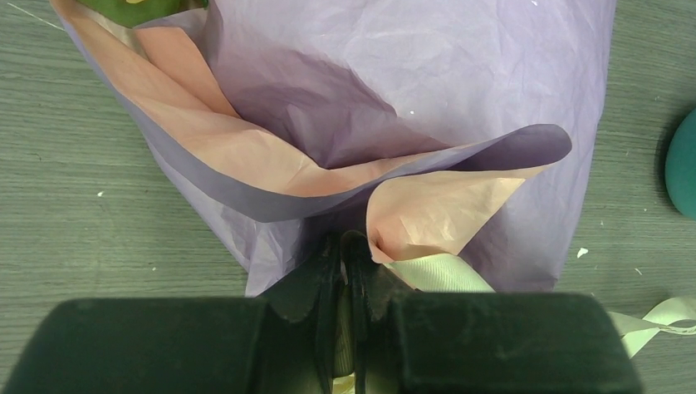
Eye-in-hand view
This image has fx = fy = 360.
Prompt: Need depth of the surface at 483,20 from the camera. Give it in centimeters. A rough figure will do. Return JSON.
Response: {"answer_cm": 12}

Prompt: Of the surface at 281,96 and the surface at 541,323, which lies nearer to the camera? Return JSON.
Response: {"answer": "surface at 541,323"}

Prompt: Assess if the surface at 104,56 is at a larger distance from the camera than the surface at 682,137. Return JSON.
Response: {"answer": false}

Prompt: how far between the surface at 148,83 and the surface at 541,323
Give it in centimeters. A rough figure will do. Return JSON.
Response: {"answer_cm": 13}

